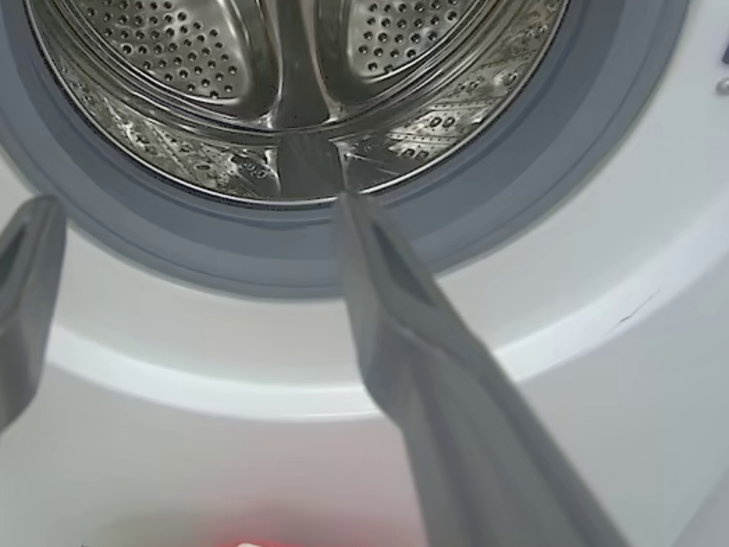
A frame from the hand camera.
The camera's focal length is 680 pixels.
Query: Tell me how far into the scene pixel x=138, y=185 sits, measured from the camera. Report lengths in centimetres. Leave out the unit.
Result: 39.9
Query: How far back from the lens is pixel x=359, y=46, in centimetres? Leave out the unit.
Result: 72.6
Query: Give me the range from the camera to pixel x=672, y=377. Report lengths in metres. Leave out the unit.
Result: 0.458
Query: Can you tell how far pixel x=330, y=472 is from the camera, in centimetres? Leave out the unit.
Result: 48.9
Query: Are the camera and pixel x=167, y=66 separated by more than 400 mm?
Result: yes
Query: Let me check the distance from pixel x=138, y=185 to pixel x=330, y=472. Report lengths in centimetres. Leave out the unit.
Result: 23.2
